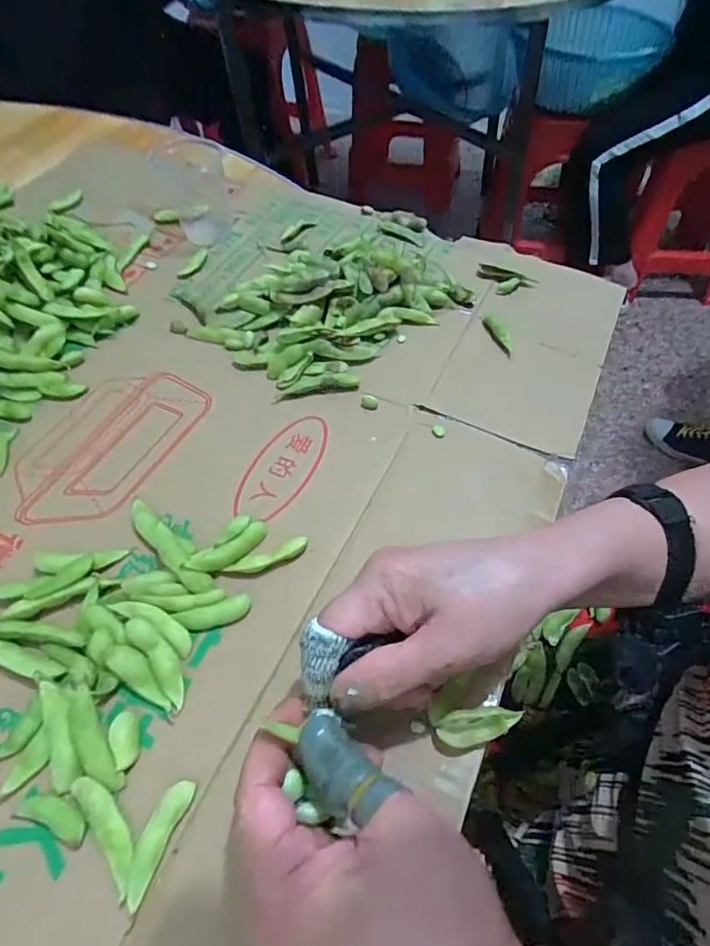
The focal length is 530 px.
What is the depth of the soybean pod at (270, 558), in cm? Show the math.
Edges: (222, 573), (307, 539)
Real size: about 5.4 cm
Size in pixels = sqrt((307 - 222)^2 + (573 - 539)^2) = 92 px
Depth = focal length * real size / size in pixels = 530 * 5.4 / 92 = 31.1 cm
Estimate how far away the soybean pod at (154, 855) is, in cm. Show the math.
Edges: (190, 780), (125, 908)
Real size: about 6.3 cm
Size in pixels = sqrt((190 - 125)^2 + (908 - 780)^2) = 144 px
Depth = focal length * real size / size in pixels = 530 * 6.3 / 144 = 23.2 cm
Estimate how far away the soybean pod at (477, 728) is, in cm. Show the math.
Edges: (433, 728), (523, 714)
Real size: about 4.5 cm
Size in pixels = sqrt((523 - 433)^2 + (728 - 714)^2) = 91 px
Depth = focal length * real size / size in pixels = 530 * 4.5 / 91 = 26.2 cm
